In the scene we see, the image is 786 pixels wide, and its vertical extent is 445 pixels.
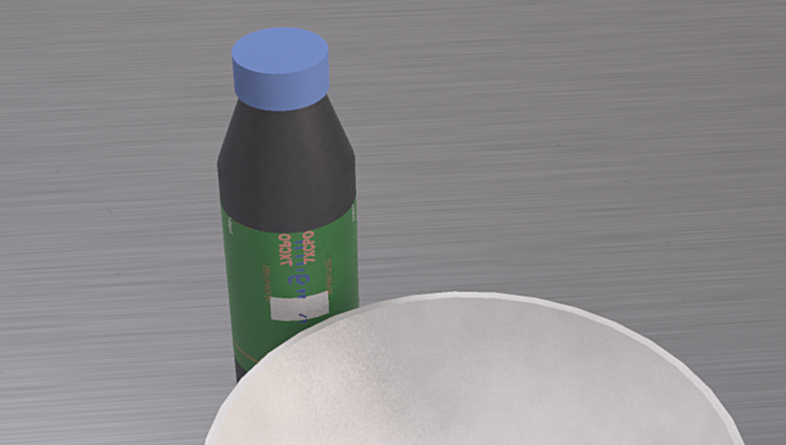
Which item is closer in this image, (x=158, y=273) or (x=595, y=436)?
(x=595, y=436)

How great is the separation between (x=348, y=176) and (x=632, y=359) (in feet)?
0.362

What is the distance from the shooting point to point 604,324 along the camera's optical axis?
481 millimetres

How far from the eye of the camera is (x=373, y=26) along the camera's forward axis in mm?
748

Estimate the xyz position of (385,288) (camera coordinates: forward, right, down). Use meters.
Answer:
(0.570, -0.003, 0.026)

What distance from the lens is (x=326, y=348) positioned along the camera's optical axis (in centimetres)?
48.1

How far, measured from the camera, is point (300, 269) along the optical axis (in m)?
0.474

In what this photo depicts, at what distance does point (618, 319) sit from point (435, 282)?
73mm

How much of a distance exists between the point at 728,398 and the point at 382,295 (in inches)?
5.41

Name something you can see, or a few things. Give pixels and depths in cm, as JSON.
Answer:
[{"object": "bottle", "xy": [285, 195], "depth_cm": 45.7}]

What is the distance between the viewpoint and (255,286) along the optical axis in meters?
0.481

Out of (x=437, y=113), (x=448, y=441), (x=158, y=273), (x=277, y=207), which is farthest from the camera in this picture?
(x=437, y=113)

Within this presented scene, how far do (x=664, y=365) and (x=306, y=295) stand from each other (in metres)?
0.118

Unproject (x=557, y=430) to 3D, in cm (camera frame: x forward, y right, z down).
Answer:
(48.6, 5.5, 6.9)

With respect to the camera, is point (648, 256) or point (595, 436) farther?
point (648, 256)

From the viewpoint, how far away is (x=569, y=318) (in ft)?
1.597

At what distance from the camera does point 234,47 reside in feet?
1.489

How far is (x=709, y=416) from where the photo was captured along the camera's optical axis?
0.449m
